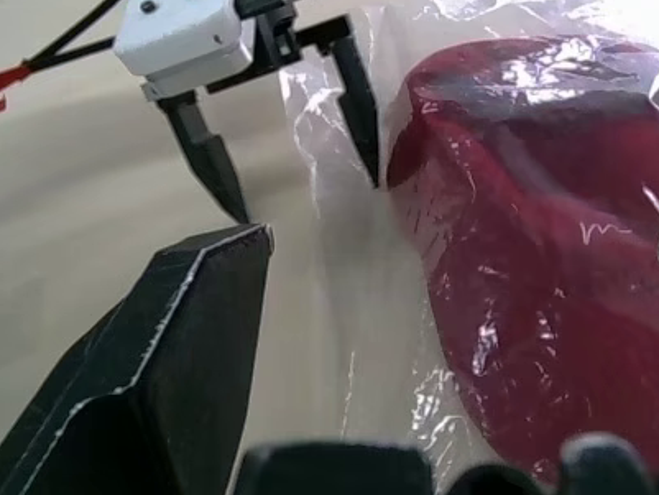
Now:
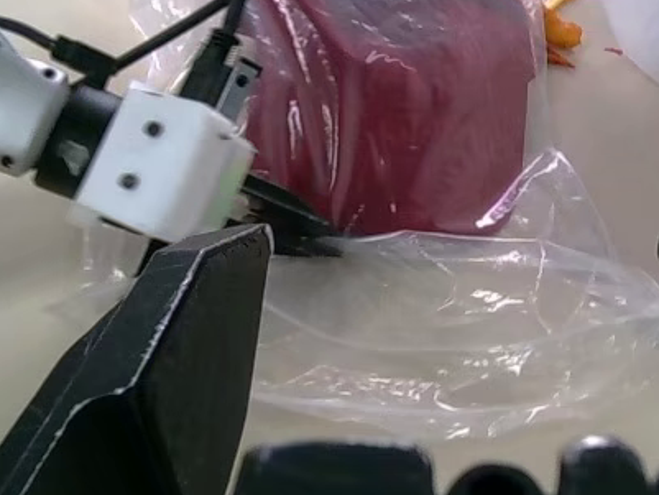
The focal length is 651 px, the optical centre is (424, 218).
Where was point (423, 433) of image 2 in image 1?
out of view
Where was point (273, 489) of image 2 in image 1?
on the gripper
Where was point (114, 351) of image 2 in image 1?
on the gripper
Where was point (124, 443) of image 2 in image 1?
on the gripper
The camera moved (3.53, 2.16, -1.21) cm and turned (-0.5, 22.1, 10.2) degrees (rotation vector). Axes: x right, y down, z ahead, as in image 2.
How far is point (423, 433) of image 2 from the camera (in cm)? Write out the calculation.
In image 1: out of view, so can't triangulate
Depth ≈ 24.5 cm
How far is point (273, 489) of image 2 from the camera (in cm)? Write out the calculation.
In image 1: it moves with the camera, so can't triangulate
Depth ≈ 4.7 cm
